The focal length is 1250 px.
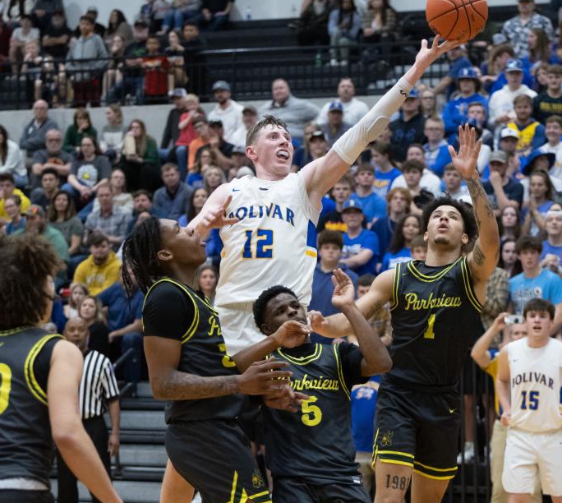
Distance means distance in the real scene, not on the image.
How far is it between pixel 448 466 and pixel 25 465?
3361 millimetres

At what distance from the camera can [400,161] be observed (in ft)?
48.5

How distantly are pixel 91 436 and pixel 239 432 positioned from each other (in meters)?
5.12

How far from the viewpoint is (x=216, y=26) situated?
70.3 feet

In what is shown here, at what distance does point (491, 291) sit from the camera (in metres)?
11.5

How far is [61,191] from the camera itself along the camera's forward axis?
1560 cm

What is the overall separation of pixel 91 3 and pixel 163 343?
19044 millimetres

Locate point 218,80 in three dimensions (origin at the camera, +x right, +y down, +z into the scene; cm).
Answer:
(-99, -268, 1965)

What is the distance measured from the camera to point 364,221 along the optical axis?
523 inches

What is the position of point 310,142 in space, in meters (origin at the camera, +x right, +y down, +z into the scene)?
(0.33, -1.25, 14.32)

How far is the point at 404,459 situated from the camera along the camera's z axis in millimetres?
7112

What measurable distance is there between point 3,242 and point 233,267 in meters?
2.00

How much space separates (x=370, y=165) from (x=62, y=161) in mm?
5255

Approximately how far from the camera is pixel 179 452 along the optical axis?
5842 mm

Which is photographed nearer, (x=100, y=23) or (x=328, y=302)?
(x=328, y=302)

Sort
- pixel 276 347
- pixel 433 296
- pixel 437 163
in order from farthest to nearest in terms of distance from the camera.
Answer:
pixel 437 163, pixel 433 296, pixel 276 347

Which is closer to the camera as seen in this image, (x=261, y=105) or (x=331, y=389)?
(x=331, y=389)

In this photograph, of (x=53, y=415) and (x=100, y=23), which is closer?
(x=53, y=415)

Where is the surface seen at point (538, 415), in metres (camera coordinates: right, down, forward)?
(1.99, 1.27, 9.66)

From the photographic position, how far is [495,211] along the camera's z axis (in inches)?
497

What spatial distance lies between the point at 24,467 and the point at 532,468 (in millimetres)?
5747

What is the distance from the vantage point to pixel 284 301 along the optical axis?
6105mm

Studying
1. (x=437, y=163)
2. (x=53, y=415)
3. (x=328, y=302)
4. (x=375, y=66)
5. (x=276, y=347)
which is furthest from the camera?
(x=375, y=66)
